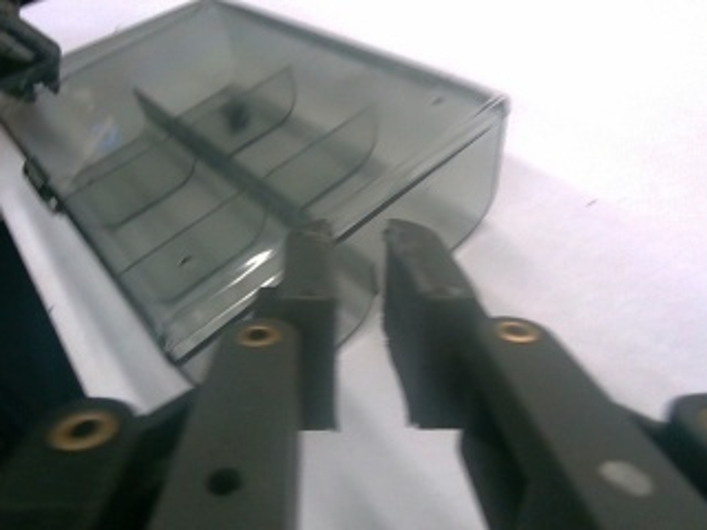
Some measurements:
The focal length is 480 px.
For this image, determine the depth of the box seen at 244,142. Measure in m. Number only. 0.236
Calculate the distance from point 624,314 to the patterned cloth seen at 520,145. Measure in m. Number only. not in view
